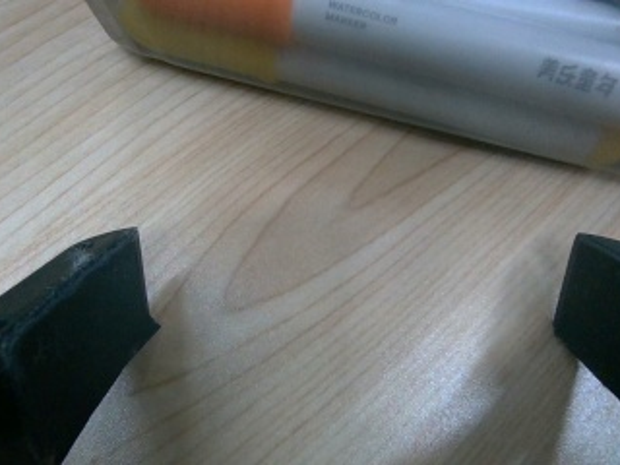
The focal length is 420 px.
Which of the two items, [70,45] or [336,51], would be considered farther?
[70,45]

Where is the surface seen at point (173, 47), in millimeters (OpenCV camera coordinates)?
(-39, -53, 121)

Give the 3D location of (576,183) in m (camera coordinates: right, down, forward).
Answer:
(0.074, -0.014, 0.116)

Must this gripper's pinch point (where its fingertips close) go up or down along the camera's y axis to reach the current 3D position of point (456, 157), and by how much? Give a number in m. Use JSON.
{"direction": "up", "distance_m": 0.029}

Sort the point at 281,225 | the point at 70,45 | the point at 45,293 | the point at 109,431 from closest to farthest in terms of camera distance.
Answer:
1. the point at 45,293
2. the point at 109,431
3. the point at 281,225
4. the point at 70,45

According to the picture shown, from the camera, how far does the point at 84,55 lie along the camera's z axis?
13.3cm

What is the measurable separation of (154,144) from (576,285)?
0.109 metres

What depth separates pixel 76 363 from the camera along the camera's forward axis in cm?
6.5

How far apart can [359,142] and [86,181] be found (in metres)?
0.076

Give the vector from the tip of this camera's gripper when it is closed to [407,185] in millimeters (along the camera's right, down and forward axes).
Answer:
(17, -21, 1)

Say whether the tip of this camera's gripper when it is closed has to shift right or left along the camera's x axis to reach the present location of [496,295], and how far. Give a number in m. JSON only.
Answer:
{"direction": "right", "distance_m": 0.036}

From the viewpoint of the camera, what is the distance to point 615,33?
0.299 feet

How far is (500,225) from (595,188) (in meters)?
0.031

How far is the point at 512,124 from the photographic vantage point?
107 mm

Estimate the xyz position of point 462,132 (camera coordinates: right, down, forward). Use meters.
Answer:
(0.042, -0.028, 0.116)

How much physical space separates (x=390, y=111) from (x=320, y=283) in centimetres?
5.2

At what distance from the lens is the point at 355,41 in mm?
100

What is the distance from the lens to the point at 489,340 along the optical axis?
0.098 meters

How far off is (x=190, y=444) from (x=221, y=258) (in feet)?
0.138

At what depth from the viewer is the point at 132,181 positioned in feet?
0.375

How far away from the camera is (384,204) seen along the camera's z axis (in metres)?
0.112

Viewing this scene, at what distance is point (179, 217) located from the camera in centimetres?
11.0

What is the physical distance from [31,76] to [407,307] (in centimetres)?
13.1

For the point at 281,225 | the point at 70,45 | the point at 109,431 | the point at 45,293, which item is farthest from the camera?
the point at 70,45

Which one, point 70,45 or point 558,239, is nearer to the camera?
point 558,239

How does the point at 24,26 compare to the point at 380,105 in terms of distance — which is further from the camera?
the point at 24,26

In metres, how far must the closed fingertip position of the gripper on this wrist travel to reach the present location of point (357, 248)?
0.008
